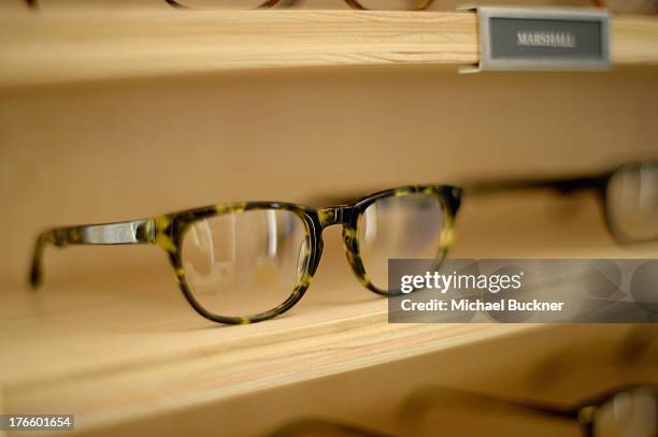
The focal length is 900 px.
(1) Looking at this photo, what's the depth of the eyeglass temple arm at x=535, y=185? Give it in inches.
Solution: 19.0 in
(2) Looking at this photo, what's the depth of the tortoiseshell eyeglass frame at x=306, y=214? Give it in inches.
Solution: 13.6 in
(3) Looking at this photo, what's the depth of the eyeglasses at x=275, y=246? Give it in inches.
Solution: 14.0 in
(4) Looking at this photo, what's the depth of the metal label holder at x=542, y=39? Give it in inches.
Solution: 13.8 in
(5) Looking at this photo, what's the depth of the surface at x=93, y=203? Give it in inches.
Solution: 15.8 in
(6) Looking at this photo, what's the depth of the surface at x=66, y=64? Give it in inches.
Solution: 11.3 in
